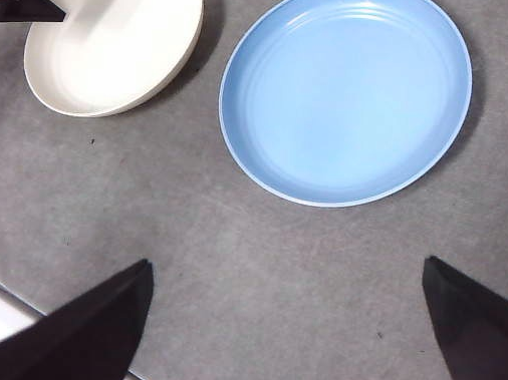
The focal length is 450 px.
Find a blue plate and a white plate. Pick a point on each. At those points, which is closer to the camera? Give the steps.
Blue plate: at (345, 89), depth ≈ 37.8 cm
White plate: at (109, 24), depth ≈ 47.7 cm
Comparison: 37.8 < 47.7
Closer to the camera: blue plate
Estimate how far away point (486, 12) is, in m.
0.373
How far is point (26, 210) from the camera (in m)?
0.430
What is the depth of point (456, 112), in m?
0.332
